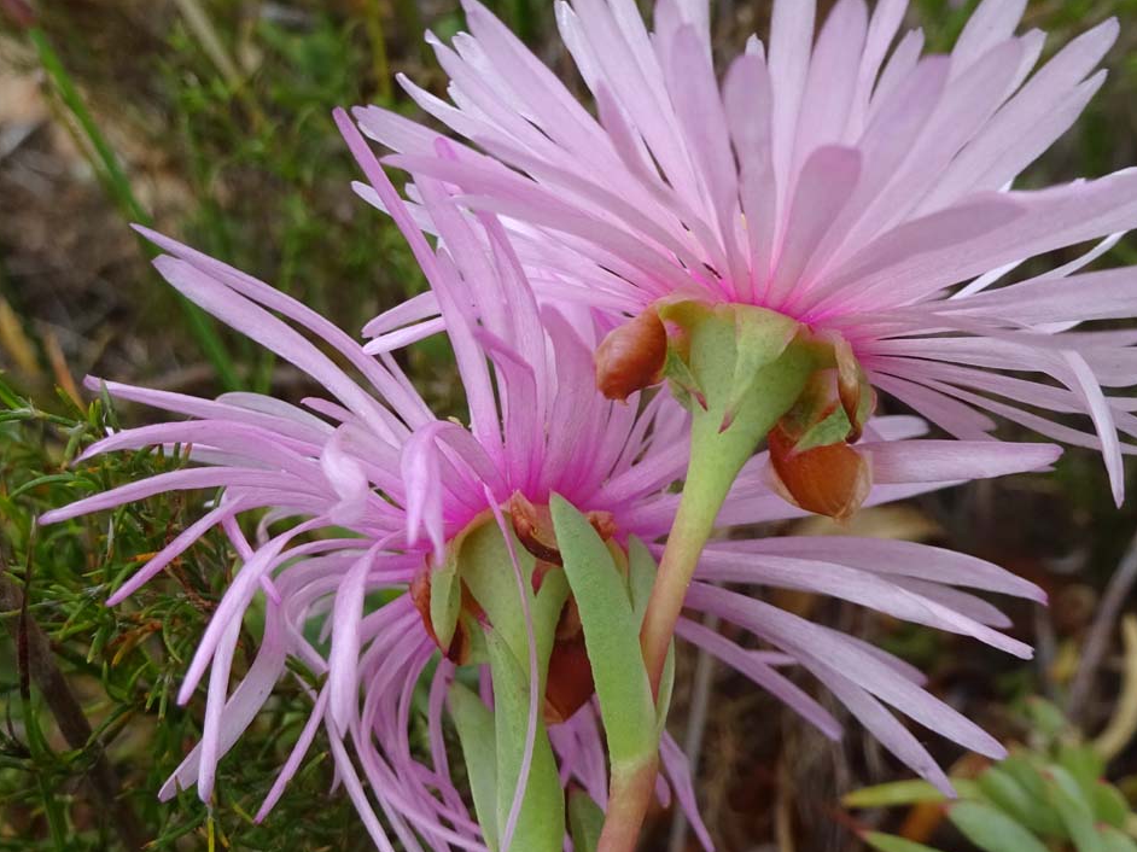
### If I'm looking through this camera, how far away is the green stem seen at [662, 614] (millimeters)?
Roughly 99 mm.

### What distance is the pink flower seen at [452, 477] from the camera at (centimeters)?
Roughly 10.3 cm.

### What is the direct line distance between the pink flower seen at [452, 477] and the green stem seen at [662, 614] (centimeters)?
Roughly 1.4 cm.

